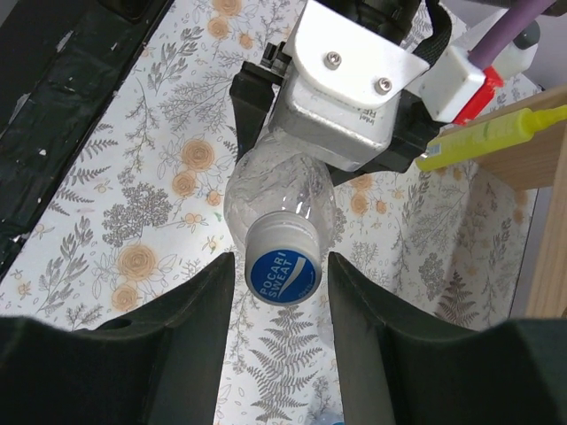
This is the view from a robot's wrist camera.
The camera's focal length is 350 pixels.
- From the gripper's fingertips, what is the position of the yellow bottle, in mm? Axes: x right, y forward, z up.
= [274, 268, 123]
- Starting at the gripper's fingertips, how far do you go along each camera axis (x right, y forward, z up) to get to the label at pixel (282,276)? Answer in mm as x, y, z.
= [1, -17, -4]
